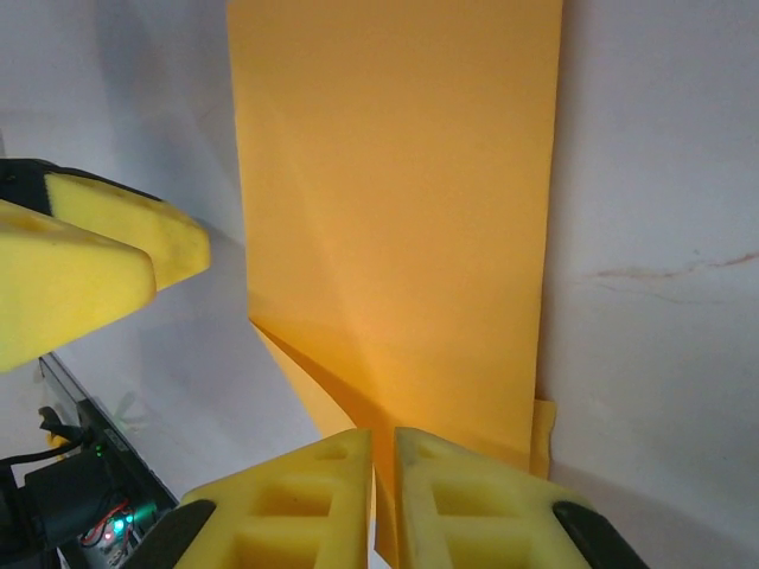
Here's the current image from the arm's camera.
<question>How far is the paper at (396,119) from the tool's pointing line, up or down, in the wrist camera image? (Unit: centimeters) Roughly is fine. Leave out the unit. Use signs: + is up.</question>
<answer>+6</answer>
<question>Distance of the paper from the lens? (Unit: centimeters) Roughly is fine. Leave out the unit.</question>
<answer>11</answer>
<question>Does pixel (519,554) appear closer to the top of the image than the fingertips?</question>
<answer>no</answer>
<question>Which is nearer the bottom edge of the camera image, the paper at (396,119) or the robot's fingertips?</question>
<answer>the robot's fingertips</answer>
